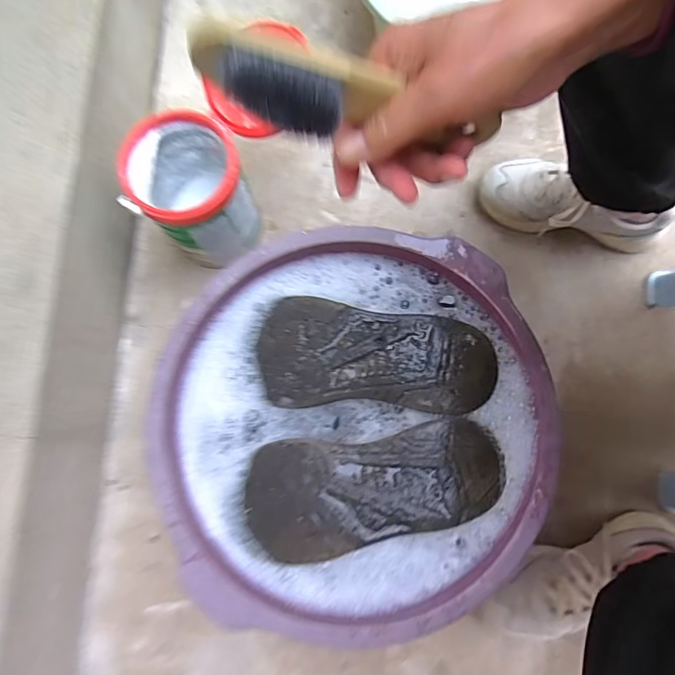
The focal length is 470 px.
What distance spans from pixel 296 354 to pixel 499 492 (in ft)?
0.739

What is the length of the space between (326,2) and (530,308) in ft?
1.911

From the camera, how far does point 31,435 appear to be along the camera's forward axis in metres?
0.506

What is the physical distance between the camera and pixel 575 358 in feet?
2.118

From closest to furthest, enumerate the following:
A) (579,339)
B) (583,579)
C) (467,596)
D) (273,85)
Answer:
(273,85) < (467,596) < (583,579) < (579,339)

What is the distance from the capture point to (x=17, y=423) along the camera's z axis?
502 mm

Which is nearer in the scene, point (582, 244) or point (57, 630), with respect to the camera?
point (57, 630)

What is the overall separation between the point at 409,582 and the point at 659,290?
0.506 metres

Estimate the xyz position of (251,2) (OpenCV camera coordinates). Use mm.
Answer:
(-138, -539, 762)

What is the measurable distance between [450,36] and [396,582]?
1.338 feet

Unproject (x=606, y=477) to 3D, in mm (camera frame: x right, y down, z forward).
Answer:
(354, 184, 624)

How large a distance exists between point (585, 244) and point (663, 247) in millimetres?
115

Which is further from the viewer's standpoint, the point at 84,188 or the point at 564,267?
the point at 564,267

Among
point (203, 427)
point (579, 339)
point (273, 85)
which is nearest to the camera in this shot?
point (273, 85)

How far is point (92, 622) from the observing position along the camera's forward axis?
59.8 cm

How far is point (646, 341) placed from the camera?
2.111 feet

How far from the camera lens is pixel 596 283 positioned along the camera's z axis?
0.663 metres

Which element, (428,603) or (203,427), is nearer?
(428,603)

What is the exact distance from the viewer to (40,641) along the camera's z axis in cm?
53.2

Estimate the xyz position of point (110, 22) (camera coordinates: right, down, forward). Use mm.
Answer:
(-290, -402, 606)

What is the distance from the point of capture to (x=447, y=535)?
0.430 m

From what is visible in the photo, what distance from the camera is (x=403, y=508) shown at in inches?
16.46

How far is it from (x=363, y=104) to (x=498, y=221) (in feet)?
1.585
